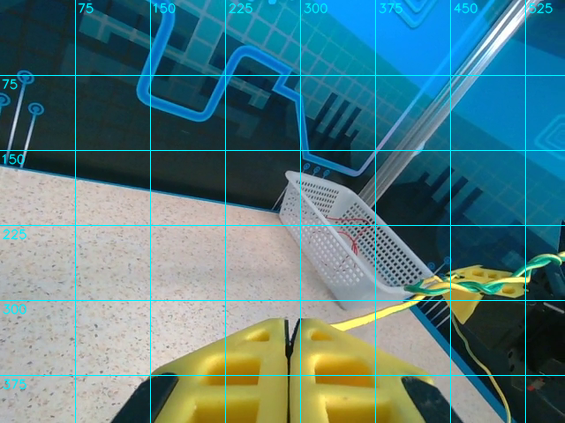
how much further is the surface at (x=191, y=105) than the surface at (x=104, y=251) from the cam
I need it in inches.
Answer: 4.9 inches.
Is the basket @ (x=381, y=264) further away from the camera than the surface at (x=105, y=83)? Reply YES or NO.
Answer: YES.
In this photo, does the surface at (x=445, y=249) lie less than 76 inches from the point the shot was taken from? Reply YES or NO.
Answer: YES.
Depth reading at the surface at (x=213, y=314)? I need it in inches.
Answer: 18.2 inches.
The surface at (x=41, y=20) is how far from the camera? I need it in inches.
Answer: 16.0 inches.
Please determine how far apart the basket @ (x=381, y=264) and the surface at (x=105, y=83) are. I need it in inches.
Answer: 26.1 inches.
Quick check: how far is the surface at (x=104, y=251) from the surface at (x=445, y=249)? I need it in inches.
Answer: 28.7 inches.
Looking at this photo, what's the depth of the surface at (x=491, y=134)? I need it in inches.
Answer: 30.7 inches.
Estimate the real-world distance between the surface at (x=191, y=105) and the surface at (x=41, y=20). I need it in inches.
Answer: 8.7 inches.
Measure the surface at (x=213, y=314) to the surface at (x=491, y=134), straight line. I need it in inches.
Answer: 28.6 inches.
